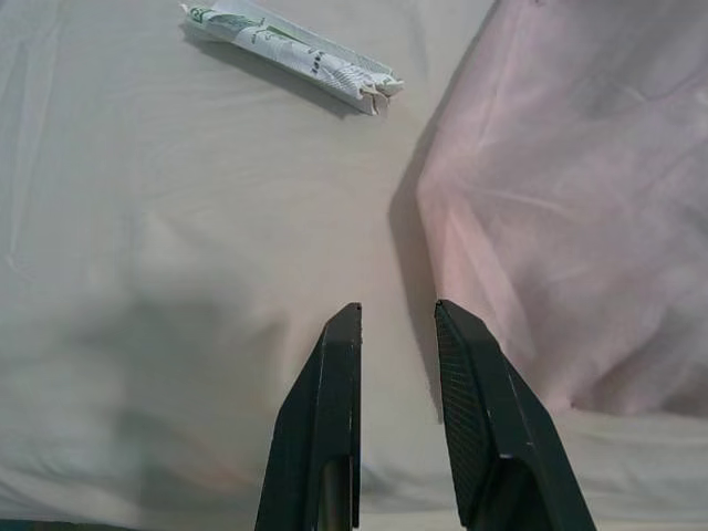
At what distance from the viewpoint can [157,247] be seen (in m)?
0.216

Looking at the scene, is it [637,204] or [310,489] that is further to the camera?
[637,204]

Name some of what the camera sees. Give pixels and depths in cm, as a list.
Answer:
- packet (294, 52): 25.3 cm

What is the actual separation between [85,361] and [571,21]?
29.2cm

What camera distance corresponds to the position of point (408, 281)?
0.676ft

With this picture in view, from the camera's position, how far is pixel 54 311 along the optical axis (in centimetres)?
20.4

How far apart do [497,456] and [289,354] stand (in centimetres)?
13.9

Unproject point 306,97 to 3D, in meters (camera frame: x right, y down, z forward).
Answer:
(-0.027, -0.091, 0.253)

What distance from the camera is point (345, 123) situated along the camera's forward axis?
245mm

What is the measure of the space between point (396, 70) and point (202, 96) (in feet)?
0.368

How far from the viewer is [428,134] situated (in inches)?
9.49

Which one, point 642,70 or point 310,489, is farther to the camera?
point 642,70

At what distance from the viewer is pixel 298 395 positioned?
3.07 inches

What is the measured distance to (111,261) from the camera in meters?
0.214

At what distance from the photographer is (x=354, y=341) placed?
88mm

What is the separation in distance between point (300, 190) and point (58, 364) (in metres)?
0.134

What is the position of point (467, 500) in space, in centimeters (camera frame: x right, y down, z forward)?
(1.9, 4.1, 7.7)

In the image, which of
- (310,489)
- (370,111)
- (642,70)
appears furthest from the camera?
(370,111)
